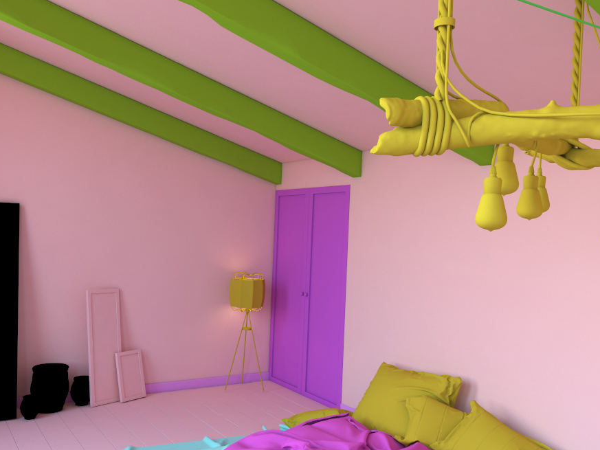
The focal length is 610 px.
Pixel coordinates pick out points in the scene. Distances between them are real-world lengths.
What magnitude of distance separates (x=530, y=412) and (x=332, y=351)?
2.72 metres

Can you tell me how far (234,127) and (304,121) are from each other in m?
1.21

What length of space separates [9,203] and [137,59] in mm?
2329

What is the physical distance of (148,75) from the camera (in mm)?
5435

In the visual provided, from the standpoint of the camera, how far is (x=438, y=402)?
502cm

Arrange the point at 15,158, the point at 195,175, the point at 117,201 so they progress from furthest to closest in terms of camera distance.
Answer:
the point at 195,175, the point at 117,201, the point at 15,158

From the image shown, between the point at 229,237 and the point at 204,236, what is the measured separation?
35 cm

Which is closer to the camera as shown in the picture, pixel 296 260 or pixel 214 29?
pixel 214 29

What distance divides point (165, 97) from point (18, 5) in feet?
6.59

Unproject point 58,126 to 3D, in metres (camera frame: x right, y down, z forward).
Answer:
(-2.67, -1.08, 6.81)

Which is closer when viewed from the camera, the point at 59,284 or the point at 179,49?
the point at 179,49

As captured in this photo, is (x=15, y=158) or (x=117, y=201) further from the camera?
(x=117, y=201)

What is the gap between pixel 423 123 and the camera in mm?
1990

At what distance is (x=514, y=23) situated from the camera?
3.52m

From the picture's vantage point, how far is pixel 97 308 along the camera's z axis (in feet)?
22.6

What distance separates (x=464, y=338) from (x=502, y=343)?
41 centimetres

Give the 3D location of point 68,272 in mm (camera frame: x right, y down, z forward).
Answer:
(-2596, 533, 6870)

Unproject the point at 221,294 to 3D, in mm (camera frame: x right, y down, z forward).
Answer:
(-1010, 896, 7865)

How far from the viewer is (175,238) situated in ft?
24.7

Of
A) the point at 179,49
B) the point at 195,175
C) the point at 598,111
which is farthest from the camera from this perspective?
the point at 195,175

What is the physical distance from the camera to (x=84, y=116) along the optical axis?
6950 mm

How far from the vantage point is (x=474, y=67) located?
4159 millimetres

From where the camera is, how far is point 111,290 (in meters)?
7.06
